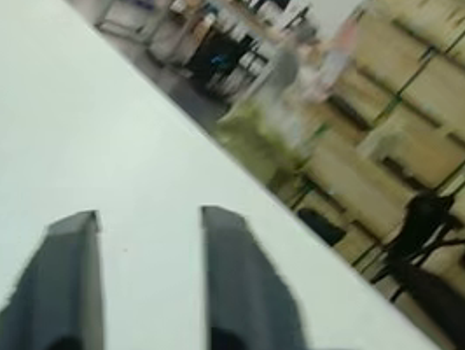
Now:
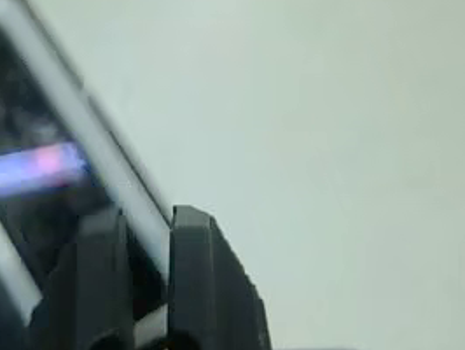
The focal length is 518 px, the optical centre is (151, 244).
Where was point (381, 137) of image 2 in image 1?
[159, 338]
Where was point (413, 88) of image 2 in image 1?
[190, 294]
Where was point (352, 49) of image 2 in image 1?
[137, 270]
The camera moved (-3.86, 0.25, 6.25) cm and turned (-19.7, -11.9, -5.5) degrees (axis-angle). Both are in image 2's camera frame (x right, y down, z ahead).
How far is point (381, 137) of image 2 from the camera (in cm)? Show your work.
Same point in image 1: (159, 338)
Lens distortion: small
With the camera's turn undone = (159, 338) rotated by (19.7, 11.9, 5.5) degrees = (269, 164)
Shift in x = 269 − 381 = -112 px
Pixels from centre = 269 − 151 = 118 px
Depth = (focal length × move right − pixels from centre × move ahead) / shift = (518 × (-3.86) − 118 × 6.25) / (-112) = (-1999.48 − 737.5) / (-112) = -2736.98 / (-112) = 24.4 cm
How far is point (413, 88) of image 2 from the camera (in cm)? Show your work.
Same point in image 1: (190, 294)
Lens distortion: small
With the camera's turn undone = (190, 294) rotated by (19.7, 11.9, 5.5) degrees = (309, 120)
Shift in x = 309 − 413 = -104 px
Pixels from centre = 309 − 151 = 158 px
Depth = (focal length × move right − pixels from centre × move ahead) / shift = (518 × (-3.86) − 158 × 6.25) / (-104) = (-1999.48 − 987.5) / (-104) = -2986.98 / (-104) = 28.7 cm
